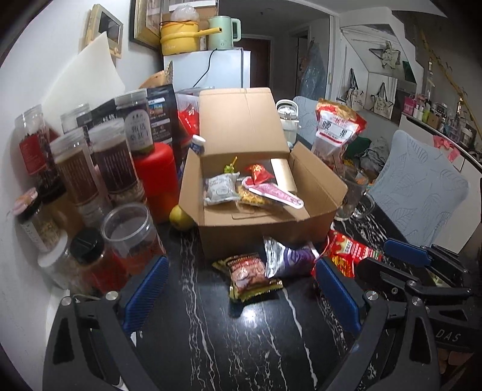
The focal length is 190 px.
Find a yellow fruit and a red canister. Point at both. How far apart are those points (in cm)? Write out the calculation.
Yellow fruit: pixel (179, 219), depth ≈ 32.9 cm
Red canister: pixel (156, 168), depth ≈ 30.0 cm
Offset in the image plane ≈ 9.7 cm
Depth offset = 32.9 - 30.0 = 2.9 cm
Total distance = √(offset in the image plane² + depth offset²) = √(9.7² + 2.9²) = 10.1 cm
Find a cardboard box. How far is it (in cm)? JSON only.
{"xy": [240, 122], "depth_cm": 46.6}
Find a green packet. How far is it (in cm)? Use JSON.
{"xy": [245, 269], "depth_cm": 24.3}
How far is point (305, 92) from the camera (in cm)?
185.7
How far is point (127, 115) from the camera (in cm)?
22.6
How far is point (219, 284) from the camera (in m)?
0.272
